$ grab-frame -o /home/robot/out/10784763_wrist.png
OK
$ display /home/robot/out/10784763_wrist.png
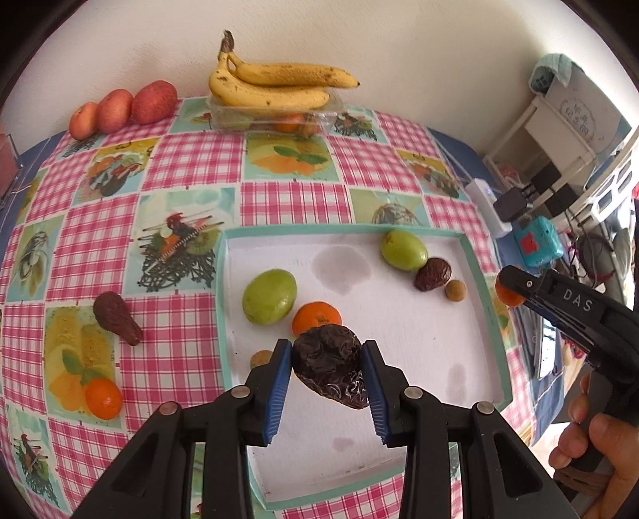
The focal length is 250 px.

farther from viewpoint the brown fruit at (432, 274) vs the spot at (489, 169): the spot at (489, 169)
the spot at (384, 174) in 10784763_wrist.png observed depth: 310 millimetres
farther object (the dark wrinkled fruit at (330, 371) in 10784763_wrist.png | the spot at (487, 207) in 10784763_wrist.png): the spot at (487, 207) in 10784763_wrist.png
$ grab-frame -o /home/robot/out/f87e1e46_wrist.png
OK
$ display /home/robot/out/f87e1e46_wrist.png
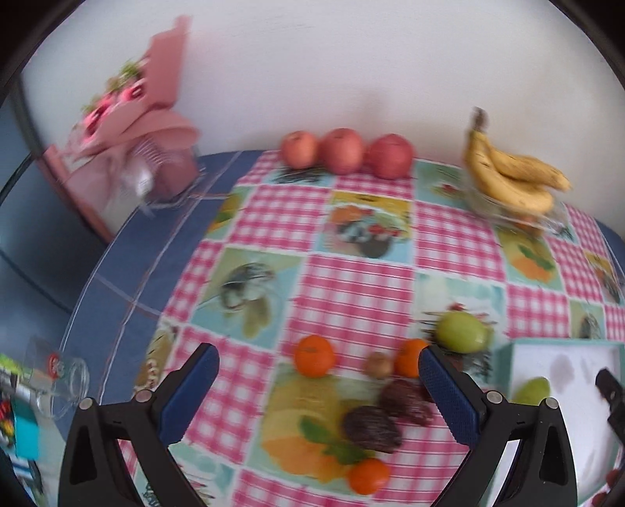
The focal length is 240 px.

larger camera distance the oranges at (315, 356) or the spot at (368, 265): the spot at (368, 265)
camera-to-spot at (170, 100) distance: 251 millimetres
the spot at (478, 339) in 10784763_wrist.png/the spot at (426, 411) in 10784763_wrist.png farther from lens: the spot at (478, 339) in 10784763_wrist.png
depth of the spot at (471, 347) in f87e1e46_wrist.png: 179 millimetres
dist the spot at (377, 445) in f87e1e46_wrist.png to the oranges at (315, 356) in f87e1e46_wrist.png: 94 millimetres
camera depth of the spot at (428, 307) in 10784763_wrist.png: 253 millimetres
